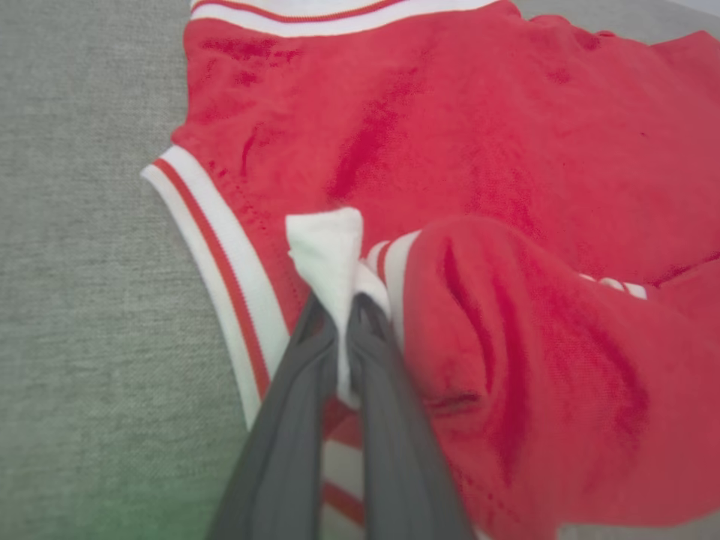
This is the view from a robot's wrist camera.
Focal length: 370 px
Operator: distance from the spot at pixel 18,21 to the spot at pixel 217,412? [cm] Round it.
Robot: 18
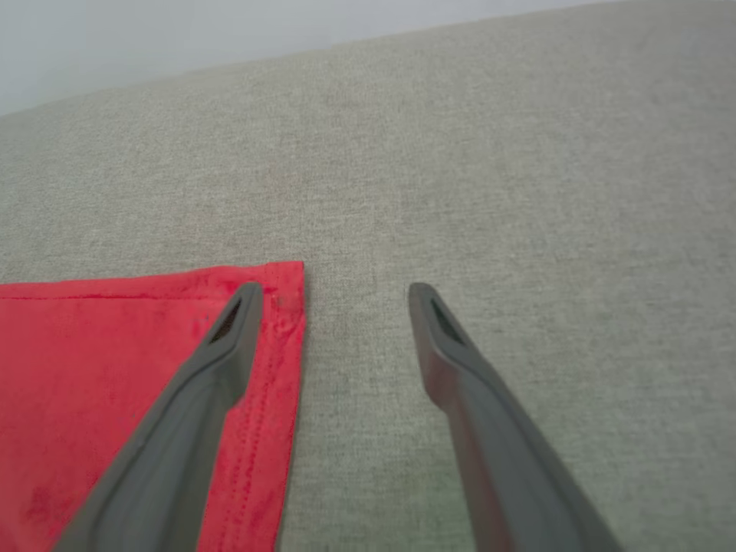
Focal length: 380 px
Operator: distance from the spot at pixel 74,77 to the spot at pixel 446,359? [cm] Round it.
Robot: 61
